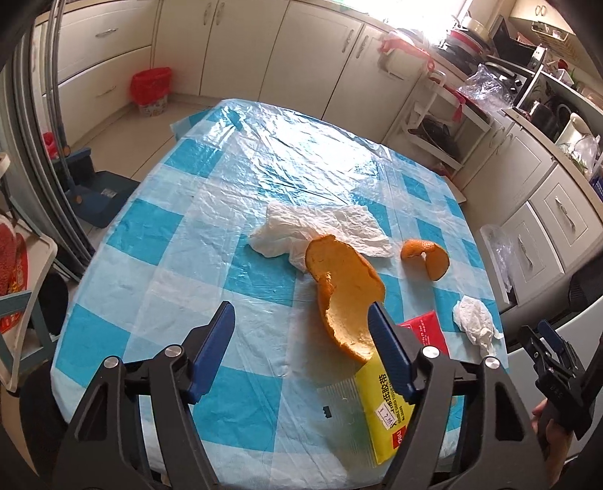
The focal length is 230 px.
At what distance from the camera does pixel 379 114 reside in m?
1.059

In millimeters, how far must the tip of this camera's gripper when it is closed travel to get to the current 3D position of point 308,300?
57

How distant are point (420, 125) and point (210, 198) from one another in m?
1.143

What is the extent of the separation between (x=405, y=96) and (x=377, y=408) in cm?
130.5

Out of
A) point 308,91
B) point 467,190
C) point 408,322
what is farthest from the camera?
point 308,91

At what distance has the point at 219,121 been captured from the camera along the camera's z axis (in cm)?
29.3

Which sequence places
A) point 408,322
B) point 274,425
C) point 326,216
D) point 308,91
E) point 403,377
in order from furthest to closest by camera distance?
point 308,91 > point 326,216 > point 408,322 > point 274,425 > point 403,377

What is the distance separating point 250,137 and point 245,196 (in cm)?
11.9

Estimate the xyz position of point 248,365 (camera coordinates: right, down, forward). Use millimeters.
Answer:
(-35, 82, 141)

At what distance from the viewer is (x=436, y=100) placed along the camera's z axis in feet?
2.819

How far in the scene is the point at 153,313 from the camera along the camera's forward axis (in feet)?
0.449

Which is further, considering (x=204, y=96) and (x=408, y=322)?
(x=204, y=96)

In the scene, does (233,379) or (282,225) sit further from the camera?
(282,225)

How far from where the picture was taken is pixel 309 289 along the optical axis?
0.634 ft

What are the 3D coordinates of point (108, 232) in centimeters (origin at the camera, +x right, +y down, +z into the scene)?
(-16.7, -1.1, 15.2)

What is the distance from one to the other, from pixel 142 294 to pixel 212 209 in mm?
103

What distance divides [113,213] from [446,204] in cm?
93.4

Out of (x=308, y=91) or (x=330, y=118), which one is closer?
(x=308, y=91)

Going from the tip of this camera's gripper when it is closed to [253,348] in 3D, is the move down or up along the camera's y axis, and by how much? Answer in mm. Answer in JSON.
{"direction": "down", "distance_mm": 38}

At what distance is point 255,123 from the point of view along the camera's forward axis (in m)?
0.321

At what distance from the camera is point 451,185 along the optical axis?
91.6 cm

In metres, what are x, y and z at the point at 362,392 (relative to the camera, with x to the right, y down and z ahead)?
(0.042, 0.099, 0.129)

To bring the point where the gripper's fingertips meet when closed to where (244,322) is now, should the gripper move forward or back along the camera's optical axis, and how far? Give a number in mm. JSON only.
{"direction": "forward", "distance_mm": 29}

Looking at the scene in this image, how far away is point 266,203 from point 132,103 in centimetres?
138.5

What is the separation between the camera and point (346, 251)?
187 mm

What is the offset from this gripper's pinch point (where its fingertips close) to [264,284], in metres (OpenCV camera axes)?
(-0.028, -0.003, 0.053)

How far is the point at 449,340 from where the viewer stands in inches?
7.96
